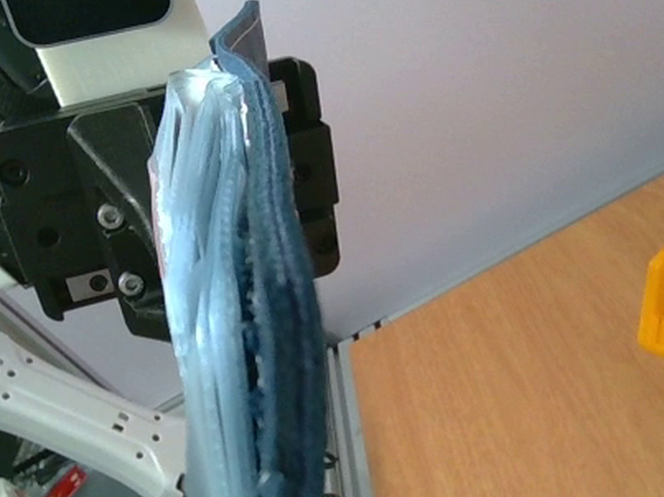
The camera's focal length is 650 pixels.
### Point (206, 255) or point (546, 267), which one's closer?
point (206, 255)

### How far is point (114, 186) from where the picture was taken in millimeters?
152

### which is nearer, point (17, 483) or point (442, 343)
point (442, 343)

